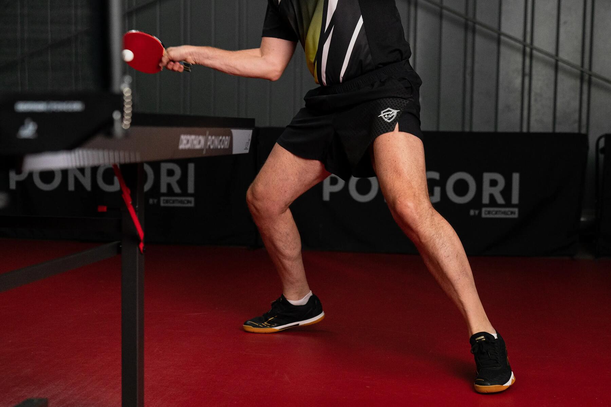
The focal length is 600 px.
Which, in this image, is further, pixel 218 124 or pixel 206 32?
pixel 206 32

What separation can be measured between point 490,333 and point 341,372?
546 mm

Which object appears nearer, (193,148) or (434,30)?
(193,148)

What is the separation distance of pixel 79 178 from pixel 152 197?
0.65 meters

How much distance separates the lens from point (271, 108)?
21.4 ft

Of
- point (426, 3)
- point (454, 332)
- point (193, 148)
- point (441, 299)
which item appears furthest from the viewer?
point (426, 3)

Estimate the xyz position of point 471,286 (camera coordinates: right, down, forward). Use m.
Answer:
(0.58, 0.29, 2.10)

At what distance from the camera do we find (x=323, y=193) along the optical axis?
4.84 meters

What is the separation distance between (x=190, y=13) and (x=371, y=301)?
4.51 metres

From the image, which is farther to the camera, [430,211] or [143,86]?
[143,86]

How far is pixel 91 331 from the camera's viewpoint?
2631 millimetres

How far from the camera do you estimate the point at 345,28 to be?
233cm

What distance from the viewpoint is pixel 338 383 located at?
2.09m

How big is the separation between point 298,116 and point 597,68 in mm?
4552

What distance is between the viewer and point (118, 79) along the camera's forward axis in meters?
1.01

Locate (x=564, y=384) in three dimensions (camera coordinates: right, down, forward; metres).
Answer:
(0.90, 0.63, 2.10)

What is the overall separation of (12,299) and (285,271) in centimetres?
152

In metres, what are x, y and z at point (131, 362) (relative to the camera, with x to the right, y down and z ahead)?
(-0.46, 0.42, 1.61)

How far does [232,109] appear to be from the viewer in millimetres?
6590

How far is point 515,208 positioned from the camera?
15.6 feet

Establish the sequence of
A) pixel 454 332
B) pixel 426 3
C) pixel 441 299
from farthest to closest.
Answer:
pixel 426 3
pixel 441 299
pixel 454 332

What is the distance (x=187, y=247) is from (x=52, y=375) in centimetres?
287

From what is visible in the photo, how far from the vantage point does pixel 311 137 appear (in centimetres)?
247
